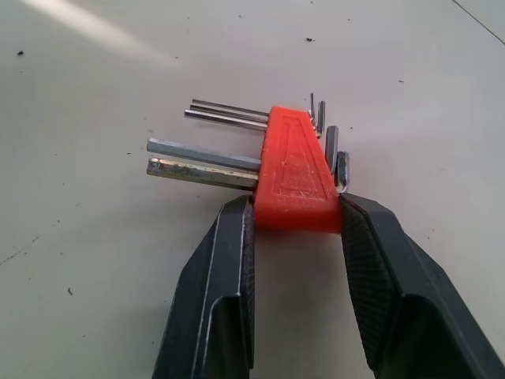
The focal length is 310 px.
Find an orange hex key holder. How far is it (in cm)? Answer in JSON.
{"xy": [295, 181], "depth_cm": 9.5}
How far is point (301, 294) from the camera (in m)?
0.092
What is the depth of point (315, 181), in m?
0.097
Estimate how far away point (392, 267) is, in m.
0.062
